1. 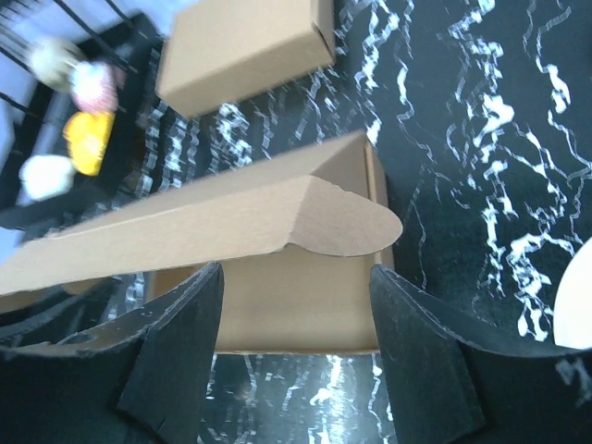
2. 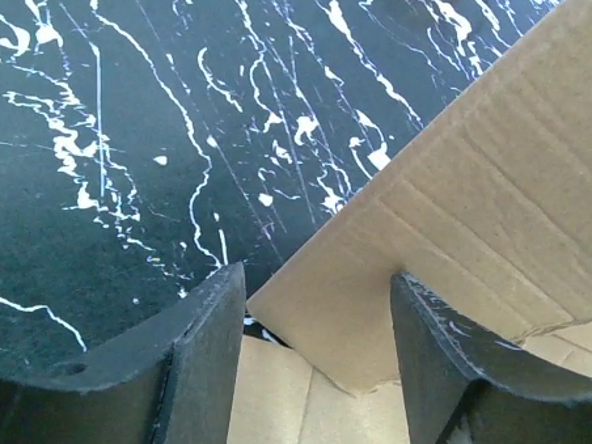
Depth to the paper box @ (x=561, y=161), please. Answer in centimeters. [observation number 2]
11 centimeters
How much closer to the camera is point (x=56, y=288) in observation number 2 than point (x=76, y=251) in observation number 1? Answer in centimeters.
6 centimeters
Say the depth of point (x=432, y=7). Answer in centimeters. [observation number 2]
39 centimeters
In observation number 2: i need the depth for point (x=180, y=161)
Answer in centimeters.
23 centimeters
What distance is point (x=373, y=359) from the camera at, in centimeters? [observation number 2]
19 centimeters
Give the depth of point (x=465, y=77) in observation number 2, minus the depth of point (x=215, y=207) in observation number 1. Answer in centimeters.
16 centimeters
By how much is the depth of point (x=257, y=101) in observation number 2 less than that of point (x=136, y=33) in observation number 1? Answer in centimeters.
41 centimeters
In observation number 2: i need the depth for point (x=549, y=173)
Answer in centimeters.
12 centimeters
